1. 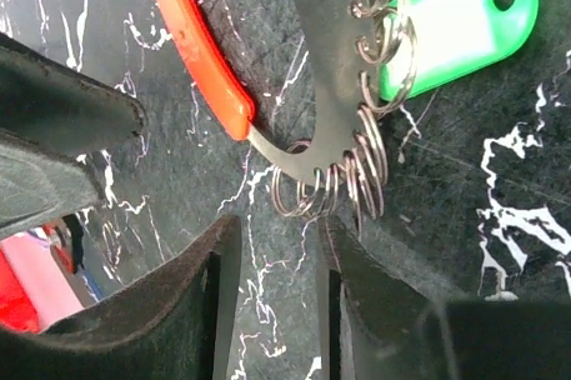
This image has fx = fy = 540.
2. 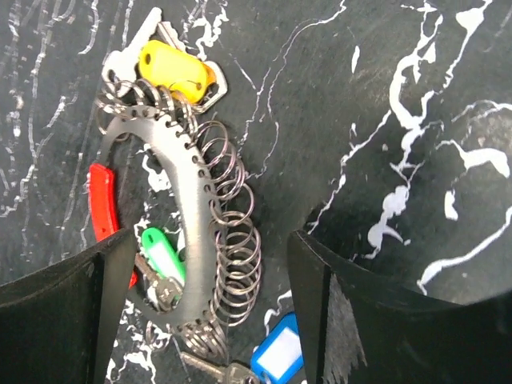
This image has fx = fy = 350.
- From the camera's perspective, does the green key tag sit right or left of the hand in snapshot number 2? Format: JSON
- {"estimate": "left"}
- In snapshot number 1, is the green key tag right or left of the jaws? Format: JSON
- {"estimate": "right"}
